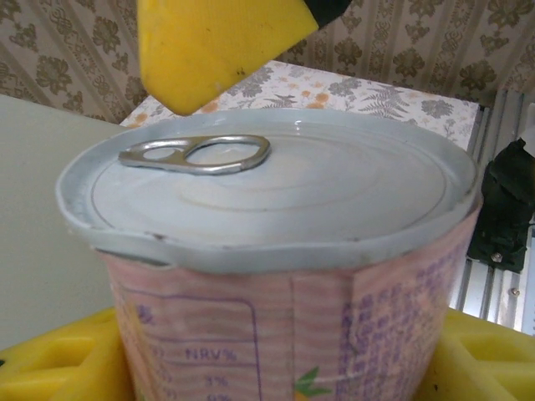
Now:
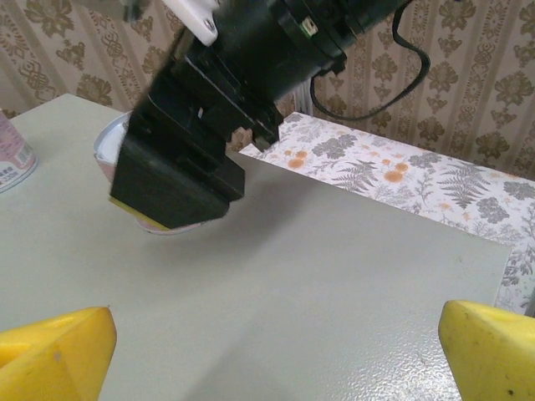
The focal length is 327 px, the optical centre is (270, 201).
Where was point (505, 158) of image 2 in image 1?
[421, 75]
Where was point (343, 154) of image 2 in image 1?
[260, 90]
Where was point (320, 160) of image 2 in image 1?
[236, 100]
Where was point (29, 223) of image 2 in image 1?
out of view
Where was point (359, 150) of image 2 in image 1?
[276, 84]
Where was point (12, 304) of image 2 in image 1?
out of view
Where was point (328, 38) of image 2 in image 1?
moved
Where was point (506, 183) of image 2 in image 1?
[423, 102]
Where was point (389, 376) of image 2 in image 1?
out of view
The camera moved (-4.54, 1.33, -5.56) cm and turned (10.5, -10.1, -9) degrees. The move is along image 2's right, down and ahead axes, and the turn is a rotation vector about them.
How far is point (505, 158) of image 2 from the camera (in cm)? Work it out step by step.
Match in image 1: (421, 75)
Lens distortion: small
Without the rotation = (421, 75) rotated by (-10.5, 10.1, 9) degrees = (503, 161)
Parallax in y = 161 − 158 = 3 px, too small to triangulate
Depth ≈ 74.4 cm
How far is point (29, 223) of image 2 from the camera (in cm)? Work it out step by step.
Match in image 1: out of view, so can't triangulate
Depth ≈ 25.4 cm
